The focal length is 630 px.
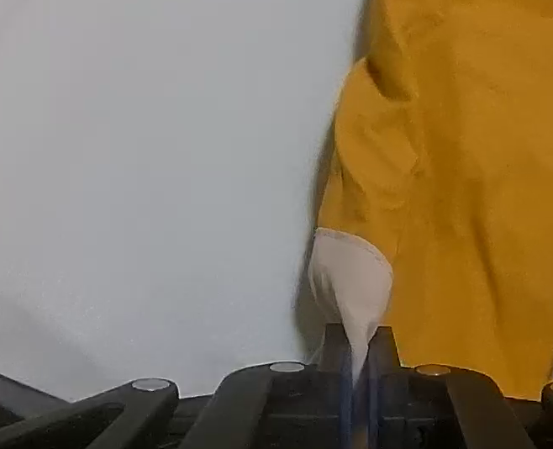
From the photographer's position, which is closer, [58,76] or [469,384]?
[469,384]

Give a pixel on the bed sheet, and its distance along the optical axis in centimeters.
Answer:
[42, 4], 25.9 centimeters

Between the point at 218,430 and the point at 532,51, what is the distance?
21.7 cm

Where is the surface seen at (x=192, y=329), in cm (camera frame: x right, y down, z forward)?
(-2.9, 3.5, 21.0)

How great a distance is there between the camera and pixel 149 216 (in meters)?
0.23

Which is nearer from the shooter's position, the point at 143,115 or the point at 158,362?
the point at 158,362

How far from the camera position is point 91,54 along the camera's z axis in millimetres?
250

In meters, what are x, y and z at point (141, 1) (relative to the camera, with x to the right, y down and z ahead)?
(-0.063, -0.099, 0.265)

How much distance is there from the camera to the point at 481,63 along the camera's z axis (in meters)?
0.23

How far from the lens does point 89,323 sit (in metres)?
0.21

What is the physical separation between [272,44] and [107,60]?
0.235 feet

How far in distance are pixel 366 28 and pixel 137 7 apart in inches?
4.10

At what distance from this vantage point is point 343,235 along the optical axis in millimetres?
172

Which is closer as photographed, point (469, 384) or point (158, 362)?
point (469, 384)

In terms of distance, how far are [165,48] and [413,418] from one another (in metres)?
0.20

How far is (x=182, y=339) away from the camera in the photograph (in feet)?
0.68

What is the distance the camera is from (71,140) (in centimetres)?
23.4

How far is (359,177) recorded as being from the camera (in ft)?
0.60
